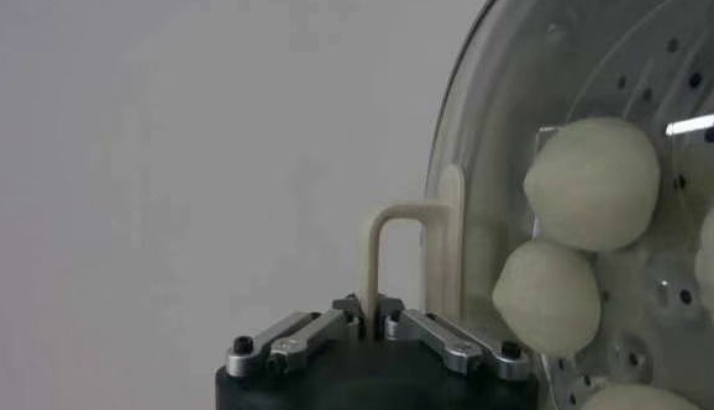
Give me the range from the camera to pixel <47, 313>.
That's 488 mm.
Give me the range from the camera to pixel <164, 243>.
That's 505 mm.
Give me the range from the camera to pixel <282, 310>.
That's 503 mm.
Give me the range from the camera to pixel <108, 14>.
That's 507 mm.
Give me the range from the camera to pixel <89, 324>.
That's 492 mm.
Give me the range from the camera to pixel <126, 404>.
That's 491 mm.
